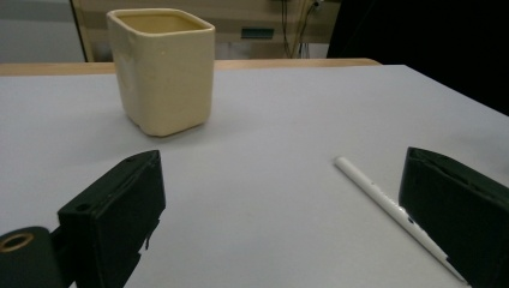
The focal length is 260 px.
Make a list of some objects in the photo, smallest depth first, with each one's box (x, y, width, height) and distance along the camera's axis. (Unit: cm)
- beige ceramic cup: [107, 8, 108, 129], 22.6 cm
- white pen: [334, 156, 132, 126], 23.6 cm

